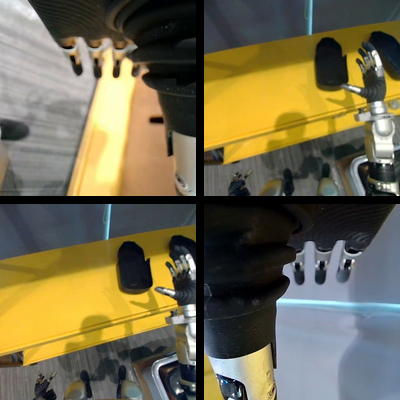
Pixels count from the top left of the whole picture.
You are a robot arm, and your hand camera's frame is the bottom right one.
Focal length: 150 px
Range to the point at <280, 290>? 7.4 centimetres
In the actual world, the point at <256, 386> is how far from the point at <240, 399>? 1.1 centimetres
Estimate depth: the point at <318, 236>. 9.4 centimetres
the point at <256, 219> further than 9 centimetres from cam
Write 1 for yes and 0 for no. 0
